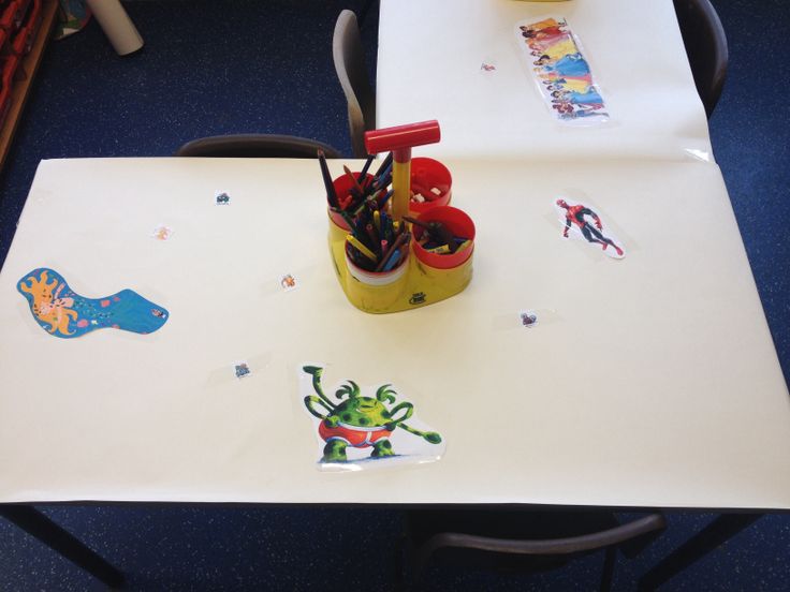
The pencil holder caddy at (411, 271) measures 0.20 m across.
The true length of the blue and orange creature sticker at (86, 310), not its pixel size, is 0.22 m.
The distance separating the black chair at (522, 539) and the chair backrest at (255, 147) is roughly 0.77 m.
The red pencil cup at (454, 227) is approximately 0.09 m in width.
